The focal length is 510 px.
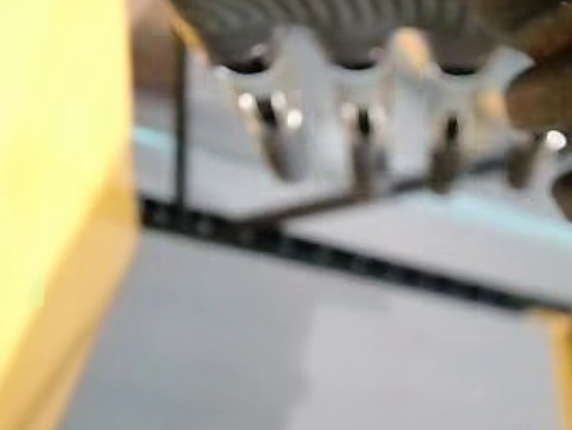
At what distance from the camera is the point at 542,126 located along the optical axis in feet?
0.227

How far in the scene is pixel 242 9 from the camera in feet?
0.354

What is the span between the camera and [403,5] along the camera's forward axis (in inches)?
3.86

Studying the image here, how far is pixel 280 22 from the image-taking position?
11.1 centimetres

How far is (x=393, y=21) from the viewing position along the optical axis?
10.3 cm

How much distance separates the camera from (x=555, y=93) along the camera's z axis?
0.063m

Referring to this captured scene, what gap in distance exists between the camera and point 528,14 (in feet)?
0.216

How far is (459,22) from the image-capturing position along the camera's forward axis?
0.099 meters
